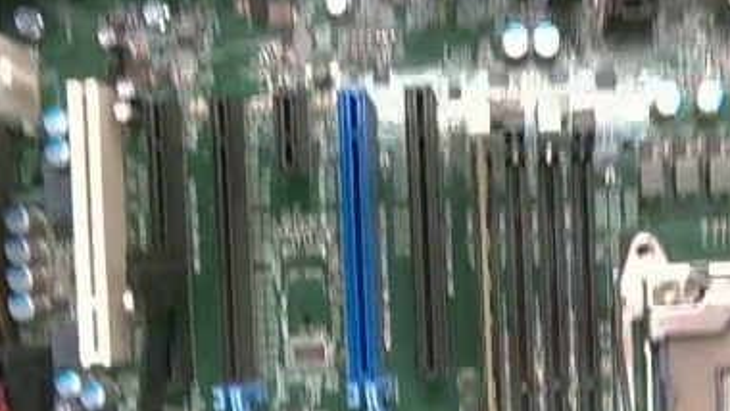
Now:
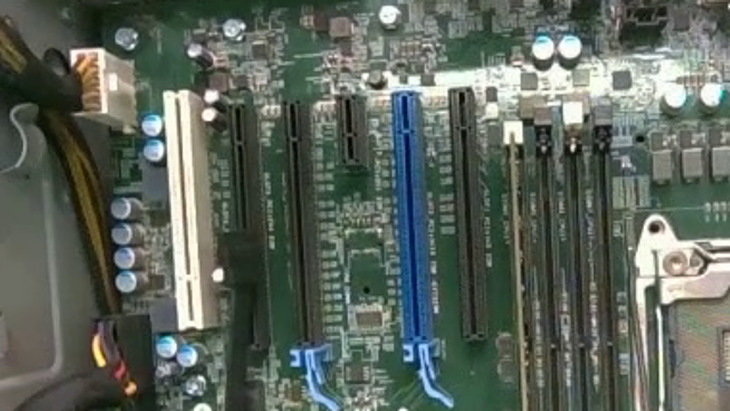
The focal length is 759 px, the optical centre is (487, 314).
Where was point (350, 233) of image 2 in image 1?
[289, 253]
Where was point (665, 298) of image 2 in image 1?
[655, 333]
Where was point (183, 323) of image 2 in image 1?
[87, 358]
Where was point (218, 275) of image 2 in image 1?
[128, 301]
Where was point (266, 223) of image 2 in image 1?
[190, 240]
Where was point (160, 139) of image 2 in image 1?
[64, 140]
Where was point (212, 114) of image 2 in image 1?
[126, 112]
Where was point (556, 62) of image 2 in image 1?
[530, 59]
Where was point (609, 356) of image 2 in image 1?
[590, 400]
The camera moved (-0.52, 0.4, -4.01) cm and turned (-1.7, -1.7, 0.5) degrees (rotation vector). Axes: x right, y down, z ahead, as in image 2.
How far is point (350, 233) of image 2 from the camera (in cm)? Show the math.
In image 1: (289, 253)
Lens distortion: small
Corrected for the turn = (289, 253) rotated by (1.7, 1.7, -0.5) degrees = (312, 232)
Shift in x = 312 - 350 = -38 px
Pixels from centre = 312 - 487 = -175 px
Depth = (focal length * move right - pixels from centre * move ahead) / shift = (759 * (-0.52) - (-175) * (-4.01)) / (-38) = (-394.68 - 701.75) / (-38) = -1096.43 / (-38) = 28.9 cm
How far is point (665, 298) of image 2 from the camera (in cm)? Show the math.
In image 1: (655, 333)
Lens distortion: small
Corrected for the turn = (655, 333) rotated by (1.7, 1.7, -0.5) degrees = (679, 309)
Shift in x = 679 - 665 = 14 px
Pixels from centre = 679 - 487 = 192 px
Depth = (focal length * move right - pixels from centre * move ahead) / shift = (759 * (-0.52) - 192 * (-4.01)) / 14 = (-394.68 - (-769.92)) / 14 = 375.24 / 14 = 26.8 cm
